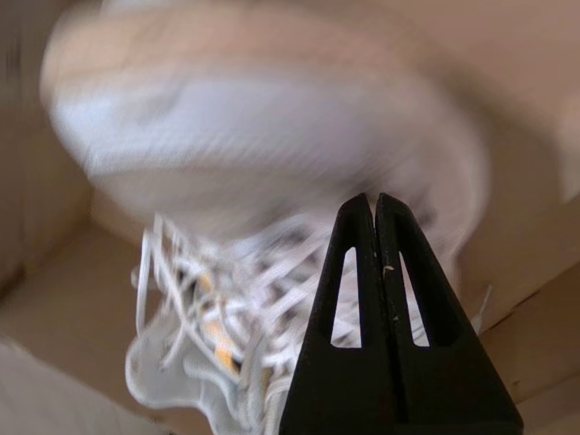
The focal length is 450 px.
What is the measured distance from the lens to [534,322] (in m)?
0.266

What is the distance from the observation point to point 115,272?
14.43 inches

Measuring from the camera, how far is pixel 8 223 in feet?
0.954

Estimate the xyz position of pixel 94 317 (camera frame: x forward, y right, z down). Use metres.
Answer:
(0.342, -0.141, 0.073)

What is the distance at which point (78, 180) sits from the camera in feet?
1.079

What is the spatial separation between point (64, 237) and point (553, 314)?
34.4cm

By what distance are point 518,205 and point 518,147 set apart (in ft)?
0.125

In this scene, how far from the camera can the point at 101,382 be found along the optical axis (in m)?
0.314

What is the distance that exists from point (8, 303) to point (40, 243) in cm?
4.5

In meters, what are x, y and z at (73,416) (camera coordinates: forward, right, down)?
(0.715, -0.328, 0.304)

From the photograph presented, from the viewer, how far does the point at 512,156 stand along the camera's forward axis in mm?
229

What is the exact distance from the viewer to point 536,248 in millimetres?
259

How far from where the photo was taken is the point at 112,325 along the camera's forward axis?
341mm

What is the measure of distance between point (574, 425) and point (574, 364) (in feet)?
0.110

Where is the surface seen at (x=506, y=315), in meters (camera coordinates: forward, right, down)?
(0.295, 0.148, 0.067)

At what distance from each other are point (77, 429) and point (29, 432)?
139 millimetres

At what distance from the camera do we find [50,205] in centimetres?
31.8

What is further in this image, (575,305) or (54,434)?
(54,434)

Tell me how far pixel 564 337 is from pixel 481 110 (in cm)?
13.6
